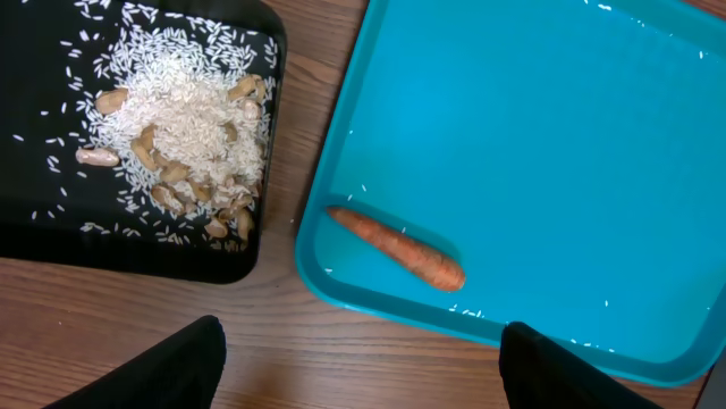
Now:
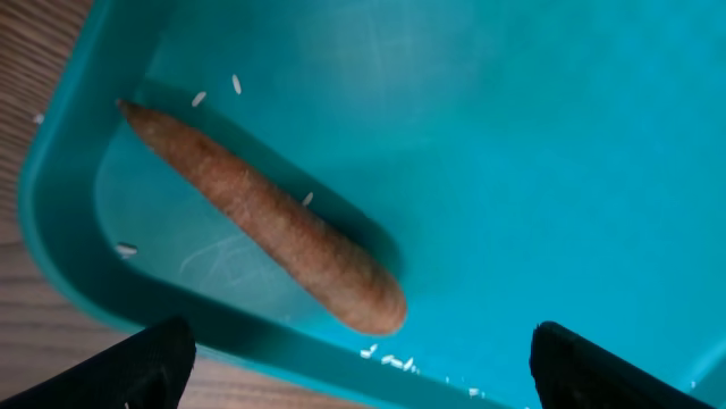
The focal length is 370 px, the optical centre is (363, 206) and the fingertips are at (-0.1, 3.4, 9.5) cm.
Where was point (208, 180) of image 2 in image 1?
[362, 230]
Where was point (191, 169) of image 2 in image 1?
[354, 227]
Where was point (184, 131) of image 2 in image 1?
[349, 212]
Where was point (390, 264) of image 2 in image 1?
[452, 254]
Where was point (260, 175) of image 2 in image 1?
[381, 223]
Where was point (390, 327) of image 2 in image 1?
[457, 284]
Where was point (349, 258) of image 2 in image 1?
[429, 252]
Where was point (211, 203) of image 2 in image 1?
[364, 239]
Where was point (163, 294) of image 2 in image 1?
[346, 288]
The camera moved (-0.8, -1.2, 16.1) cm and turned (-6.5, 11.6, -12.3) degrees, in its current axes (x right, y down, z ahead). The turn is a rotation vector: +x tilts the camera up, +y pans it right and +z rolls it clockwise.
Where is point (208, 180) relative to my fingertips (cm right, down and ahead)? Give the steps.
Same point in image 1: (362, 230)
Lens distortion: small
Corrected for the turn = (362, 230) rotated by (6.5, -11.6, 12.3) degrees = (286, 179)
Shift in x = 286 − 208 = 78 px
Pixels from centre = 286 − 363 = -77 px
Depth = (focal length × move right − pixels from centre × move ahead) ÷ shift = (370 × (-0.8) − (-77) × 16.1) ÷ 78 = (-296 − (-1239.7)) ÷ 78 = 943.7 ÷ 78 = 12.1 cm
Right of the camera = (x − centre x) × depth ÷ focal length = (208 − 363) × 12.1 ÷ 370 = -5.1 cm
Down from the camera = (y − centre y) × depth ÷ focal length = (180 − 206) × 12.1 ÷ 370 = -0.9 cm
Offset = (right, down, depth) − fingertips = (-5.1, -0.9, 12.1) − (-0.1, 3.4, 9.5) = (-5.0, -4.3, 2.6) cm
Between the fingers? no
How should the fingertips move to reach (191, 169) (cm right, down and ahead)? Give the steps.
Same point in image 1: (354, 227)
Lens distortion: small
Corrected for the turn = (354, 227) rotated by (6.5, -11.6, 12.3) degrees = (278, 174)
Shift in x = 278 − 191 = 87 px
Pixels from centre = 278 − 363 = -85 px
Depth = (focal length × move right − pixels from centre × move ahead) ÷ shift = (370 × (-0.8) − (-85) × 16.1) ÷ 87 = (-296 − (-1368.5)) ÷ 87 = 1072.5 ÷ 87 = 12.3 cm
Right of the camera = (x − centre x) × depth ÷ focal length = (191 − 363) × 12.3 ÷ 370 = -5.7 cm
Down from the camera = (y − centre y) × depth ÷ focal length = (169 − 206) × 12.3 ÷ 370 = -1.2 cm
Offset = (right, down, depth) − fingertips = (-5.7, -1.2, 12.3) − (-0.1, 3.4, 9.5) = (-5.6, -4.6, 2.8) cm
Between the fingers? no
